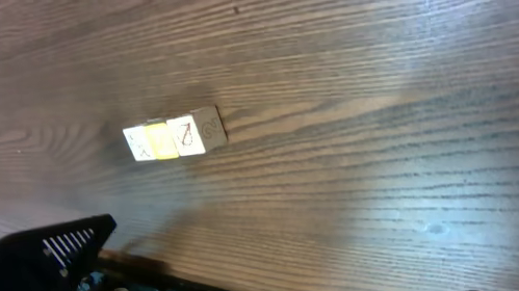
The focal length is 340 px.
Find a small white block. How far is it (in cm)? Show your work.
Position in the image: (134, 133)
Endpoints: (132, 127), (145, 160)
Apparent size = √((145 - 132)² + (160 - 127)²) = 35 px
True size ≈ 3.0 cm
Depth = focal length × true size / apparent size = 340 × 3.0 / 35 = 29.1 cm
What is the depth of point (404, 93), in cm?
20.1
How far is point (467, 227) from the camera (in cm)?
21.9
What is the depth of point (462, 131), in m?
0.20
